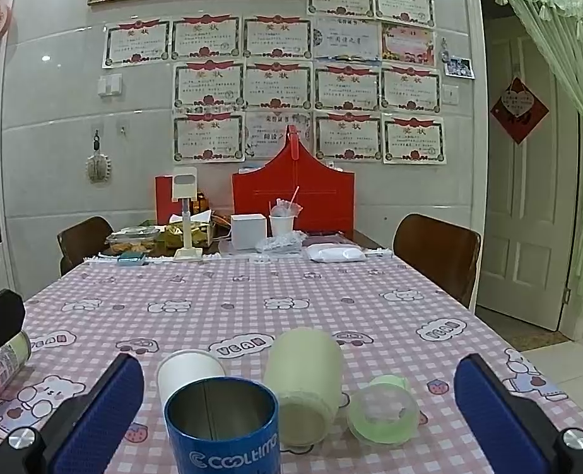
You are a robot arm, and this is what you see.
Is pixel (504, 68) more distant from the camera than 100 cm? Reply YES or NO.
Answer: YES
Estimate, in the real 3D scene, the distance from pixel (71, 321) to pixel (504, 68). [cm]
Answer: 256.3 cm
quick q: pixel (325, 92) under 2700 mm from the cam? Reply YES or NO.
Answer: YES
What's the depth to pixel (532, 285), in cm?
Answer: 209.5 cm
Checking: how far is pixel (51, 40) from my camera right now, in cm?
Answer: 126.7 cm
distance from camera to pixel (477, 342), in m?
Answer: 0.497 m
